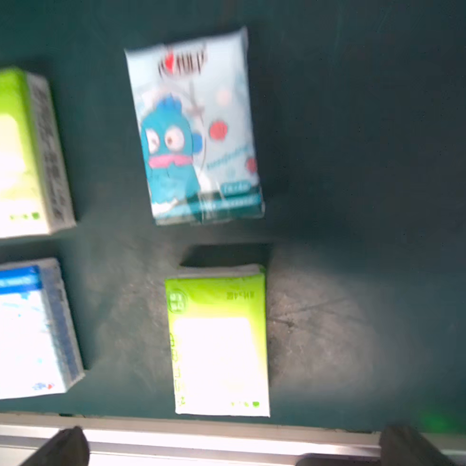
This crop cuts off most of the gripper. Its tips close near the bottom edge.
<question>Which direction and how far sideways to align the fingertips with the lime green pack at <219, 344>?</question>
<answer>left: 0.2 inches</answer>
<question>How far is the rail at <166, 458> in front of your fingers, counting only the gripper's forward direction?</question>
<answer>3.1 inches</answer>
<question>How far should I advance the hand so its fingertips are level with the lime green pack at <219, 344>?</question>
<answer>2.8 inches</answer>
